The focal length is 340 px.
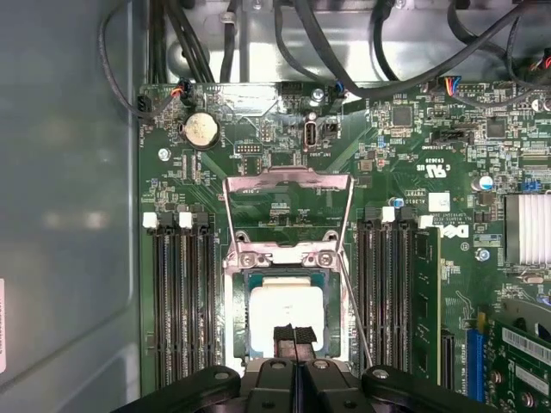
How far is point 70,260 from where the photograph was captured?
145 mm

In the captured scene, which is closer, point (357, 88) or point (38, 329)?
point (38, 329)

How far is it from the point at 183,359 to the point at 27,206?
133mm

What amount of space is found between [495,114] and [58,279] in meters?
0.253

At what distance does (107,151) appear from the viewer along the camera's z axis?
0.177 meters

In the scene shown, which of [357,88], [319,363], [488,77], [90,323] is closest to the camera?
[319,363]

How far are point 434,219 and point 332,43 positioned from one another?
0.433 feet

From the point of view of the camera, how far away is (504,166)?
21.0 centimetres

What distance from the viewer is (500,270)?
0.688 feet

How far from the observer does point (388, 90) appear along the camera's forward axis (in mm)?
201

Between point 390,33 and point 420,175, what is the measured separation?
0.320 ft

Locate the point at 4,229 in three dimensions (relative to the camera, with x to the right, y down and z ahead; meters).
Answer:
(-0.088, 0.006, 0.110)

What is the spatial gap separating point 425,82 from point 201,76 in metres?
0.140

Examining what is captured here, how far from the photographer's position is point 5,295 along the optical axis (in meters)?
0.110

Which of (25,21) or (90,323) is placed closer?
(25,21)

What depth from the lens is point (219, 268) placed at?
0.209 meters

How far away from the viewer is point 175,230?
20.3cm

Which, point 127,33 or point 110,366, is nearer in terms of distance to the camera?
point 110,366

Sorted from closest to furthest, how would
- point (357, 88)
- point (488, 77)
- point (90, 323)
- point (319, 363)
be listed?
1. point (319, 363)
2. point (90, 323)
3. point (357, 88)
4. point (488, 77)

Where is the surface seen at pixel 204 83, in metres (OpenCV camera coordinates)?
(-0.044, -0.079, 0.211)

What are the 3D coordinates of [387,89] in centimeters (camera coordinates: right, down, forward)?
(6.7, -7.2, 20.1)

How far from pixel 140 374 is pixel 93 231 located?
0.105m

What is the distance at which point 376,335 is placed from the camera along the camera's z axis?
8.23 inches
